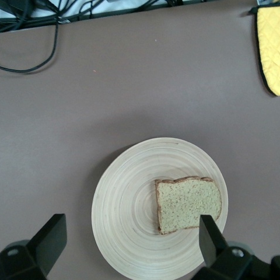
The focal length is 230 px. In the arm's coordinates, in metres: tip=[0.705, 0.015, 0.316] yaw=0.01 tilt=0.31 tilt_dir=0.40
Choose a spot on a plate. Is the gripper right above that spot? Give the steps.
Plate: pixel (128, 199)
Going straight down, the gripper lands at: (100, 180)
Offset right in the image ≈ 0.060 m
Offset up in the image ≈ -0.046 m
Image right, in the arm's axes = (cos(yaw), sin(yaw)) = (cos(0.01), sin(0.01)) = (1.000, 0.010)
Image up, in the arm's axes = (-sin(yaw), cos(yaw)) = (-0.010, 1.000)
Move = offset right · image right + offset up · image up = 0.060 · (1.000, 0.010) + (-0.046) · (-0.010, 1.000) = (0.060, -0.045) m
New position = tip + move = (0.705, 0.015) + (0.060, -0.045) = (0.765, -0.030) m
Distance to move = √(0.060² + (-0.045)²) = 0.075 m
Lined up (within 0.02 m)? 0.075 ≥ 0.02, so no
